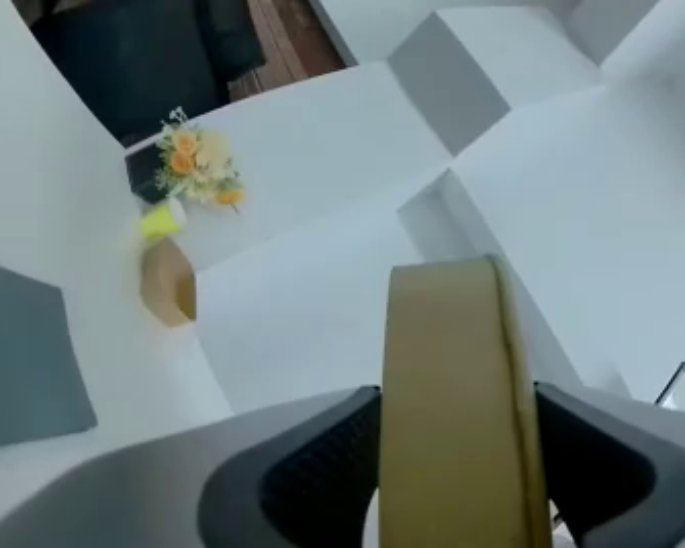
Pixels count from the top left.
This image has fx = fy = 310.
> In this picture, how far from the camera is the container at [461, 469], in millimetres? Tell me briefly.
The range from the camera to the container at [461, 469] is 75 mm.
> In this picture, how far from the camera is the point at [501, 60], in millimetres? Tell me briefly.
The range from the camera to the point at [501, 60] is 645 mm.
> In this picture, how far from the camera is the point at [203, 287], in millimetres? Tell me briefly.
The range from the camera to the point at [203, 287] is 772 mm.
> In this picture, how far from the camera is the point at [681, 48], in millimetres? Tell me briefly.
The range from the camera to the point at [681, 48] is 620 mm.
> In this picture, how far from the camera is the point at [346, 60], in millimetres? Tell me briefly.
The range from the camera to the point at [346, 60] is 955 mm.
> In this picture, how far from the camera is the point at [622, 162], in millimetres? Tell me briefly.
The range from the camera to the point at [622, 162] is 787 mm.
